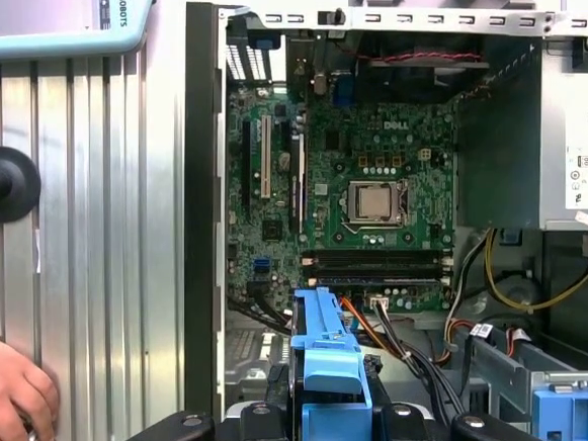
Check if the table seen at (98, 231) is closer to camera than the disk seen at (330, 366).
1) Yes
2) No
2) No

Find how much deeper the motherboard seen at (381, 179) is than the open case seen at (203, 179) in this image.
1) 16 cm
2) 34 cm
1) 16 cm

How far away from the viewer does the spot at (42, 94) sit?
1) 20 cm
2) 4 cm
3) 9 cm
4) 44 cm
4) 44 cm

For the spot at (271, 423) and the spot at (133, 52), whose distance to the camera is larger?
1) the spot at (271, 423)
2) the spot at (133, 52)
2) the spot at (133, 52)

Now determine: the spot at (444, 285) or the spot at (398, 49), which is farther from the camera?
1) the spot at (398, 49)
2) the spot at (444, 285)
2) the spot at (444, 285)

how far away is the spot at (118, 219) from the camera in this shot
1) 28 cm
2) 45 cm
2) 45 cm

